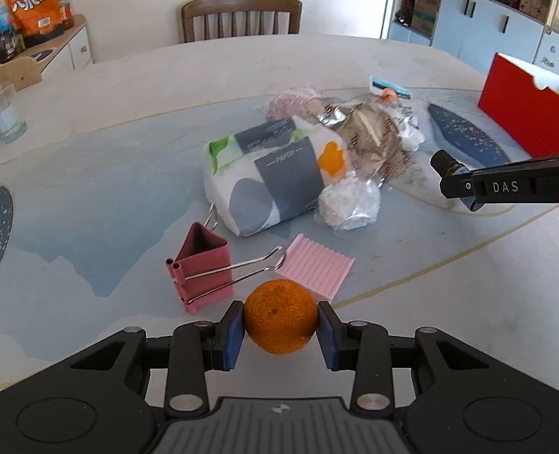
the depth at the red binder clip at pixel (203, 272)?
0.174 metres

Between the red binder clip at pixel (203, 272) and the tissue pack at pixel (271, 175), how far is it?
0.091 metres

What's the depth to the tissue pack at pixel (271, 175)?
0.229 metres

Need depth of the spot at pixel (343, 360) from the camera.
0.100 metres

